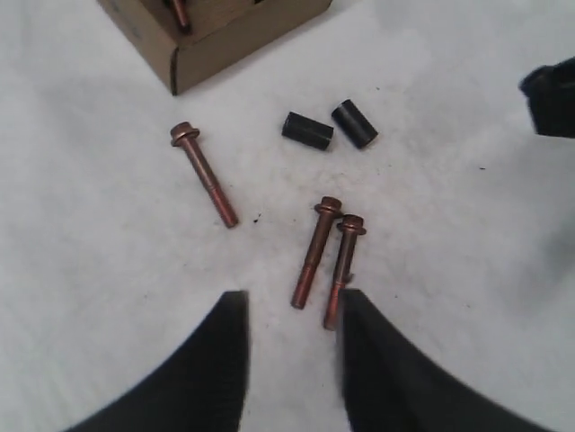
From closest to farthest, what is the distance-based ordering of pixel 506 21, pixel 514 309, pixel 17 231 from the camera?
pixel 17 231 < pixel 514 309 < pixel 506 21

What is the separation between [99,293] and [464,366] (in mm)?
234

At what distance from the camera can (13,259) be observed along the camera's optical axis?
0.25 m

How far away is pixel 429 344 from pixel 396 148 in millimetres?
142

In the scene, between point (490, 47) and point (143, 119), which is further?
point (490, 47)

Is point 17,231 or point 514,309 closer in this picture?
point 17,231

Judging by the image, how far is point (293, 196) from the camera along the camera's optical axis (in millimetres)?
304

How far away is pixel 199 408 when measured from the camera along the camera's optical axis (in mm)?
67

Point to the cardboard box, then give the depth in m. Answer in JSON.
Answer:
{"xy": [235, 43], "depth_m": 0.299}

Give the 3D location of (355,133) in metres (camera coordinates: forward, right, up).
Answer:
(0.314, 0.047, 0.045)

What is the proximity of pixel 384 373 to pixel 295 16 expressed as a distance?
300 millimetres

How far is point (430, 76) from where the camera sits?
0.37 metres

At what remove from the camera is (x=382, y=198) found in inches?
12.64

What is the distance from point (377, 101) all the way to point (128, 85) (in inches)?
7.26

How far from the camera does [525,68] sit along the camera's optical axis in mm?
398

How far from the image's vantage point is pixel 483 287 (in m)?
0.32

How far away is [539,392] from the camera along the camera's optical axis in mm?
301

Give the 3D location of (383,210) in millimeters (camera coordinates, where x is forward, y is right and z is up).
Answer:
(318, 68, -10)
